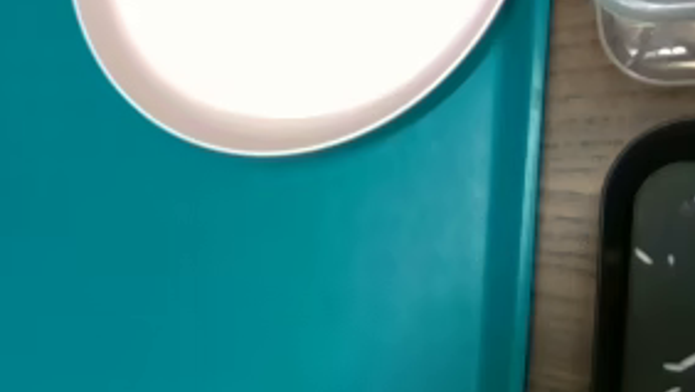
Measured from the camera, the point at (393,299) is 12.1 in away.
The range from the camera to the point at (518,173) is 11.6 in.
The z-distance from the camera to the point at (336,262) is 12.4 in.
